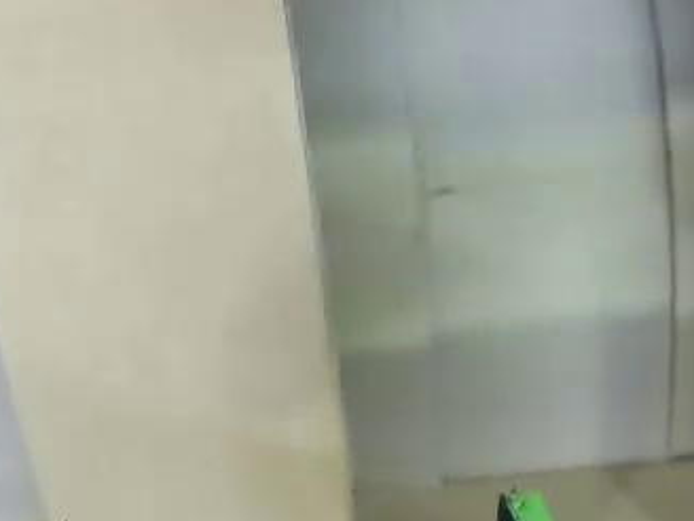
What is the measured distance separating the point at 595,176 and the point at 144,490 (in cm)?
20.1

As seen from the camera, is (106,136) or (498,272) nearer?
(106,136)

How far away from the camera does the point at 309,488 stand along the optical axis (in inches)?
6.05

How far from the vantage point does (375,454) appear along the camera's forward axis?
32.3 centimetres

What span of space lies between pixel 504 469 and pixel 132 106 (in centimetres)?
23.8

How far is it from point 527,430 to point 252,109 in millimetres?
227

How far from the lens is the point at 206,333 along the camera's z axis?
0.158m

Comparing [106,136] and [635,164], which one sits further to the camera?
[635,164]

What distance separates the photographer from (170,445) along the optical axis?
177mm

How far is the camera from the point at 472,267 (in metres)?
0.301

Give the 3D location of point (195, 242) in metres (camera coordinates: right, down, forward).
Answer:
(-0.030, -0.004, 0.153)

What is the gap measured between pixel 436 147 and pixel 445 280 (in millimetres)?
52

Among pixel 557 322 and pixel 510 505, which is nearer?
pixel 510 505

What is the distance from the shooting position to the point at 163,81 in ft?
0.478

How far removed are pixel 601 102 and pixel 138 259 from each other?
0.195 meters

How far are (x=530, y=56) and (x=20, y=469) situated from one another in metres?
0.303

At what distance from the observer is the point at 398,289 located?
30.4 cm

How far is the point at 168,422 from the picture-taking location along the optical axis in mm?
174

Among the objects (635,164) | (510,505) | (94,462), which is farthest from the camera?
(635,164)

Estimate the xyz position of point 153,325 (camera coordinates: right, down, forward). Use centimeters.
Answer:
(-4.3, 1.4, 16.8)

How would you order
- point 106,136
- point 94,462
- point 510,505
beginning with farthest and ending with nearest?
point 94,462 > point 106,136 > point 510,505

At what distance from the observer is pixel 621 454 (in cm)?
31.7

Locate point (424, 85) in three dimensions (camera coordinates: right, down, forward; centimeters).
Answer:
(3.0, -6.5, 28.4)
